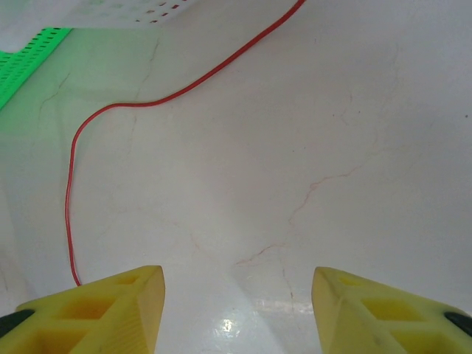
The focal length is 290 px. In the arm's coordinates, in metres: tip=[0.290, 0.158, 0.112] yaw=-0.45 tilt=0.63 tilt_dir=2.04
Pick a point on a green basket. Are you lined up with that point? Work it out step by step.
Green basket: pixel (18, 66)
Going straight down, the gripper lands at: (319, 218)
Error right in the image ≈ -0.295 m
Error up in the image ≈ 0.125 m
Image right, in the arm's axes = (cos(yaw), sin(yaw)) = (cos(-0.45), sin(-0.45)) = (0.900, -0.435)
Image up, in the arm's axes = (-sin(yaw), cos(yaw)) = (0.435, 0.900)
Move = error right × image right + error up × image up = -0.295 × (0.900, -0.435) + 0.125 × (0.435, 0.900) = (-0.211, 0.241) m
Goal = tip + move = (0.290, 0.158) + (-0.211, 0.241) = (0.079, 0.399) m
Length of the move = √((-0.211)² + 0.241²) = 0.320 m
Lined up (within 0.02 m)? 0.320 ≥ 0.02, so no
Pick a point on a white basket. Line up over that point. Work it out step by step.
White basket: pixel (23, 18)
Going straight down, the gripper lands at: (319, 218)
Error right in the image ≈ -0.116 m
Error up in the image ≈ 0.105 m
Image right, in the arm's axes = (cos(yaw), sin(yaw)) = (cos(-0.45), sin(-0.45)) = (0.900, -0.435)
Image up, in the arm's axes = (-sin(yaw), cos(yaw)) = (0.435, 0.900)
Move = error right × image right + error up × image up = -0.116 × (0.900, -0.435) + 0.105 × (0.435, 0.900) = (-0.059, 0.145) m
Goal = tip + move = (0.290, 0.158) + (-0.059, 0.145) = (0.231, 0.303) m
Length of the move = √((-0.059)² + 0.145²) = 0.157 m
Lined up before moving (within 0.02 m)? 0.157 ≥ 0.02, so no
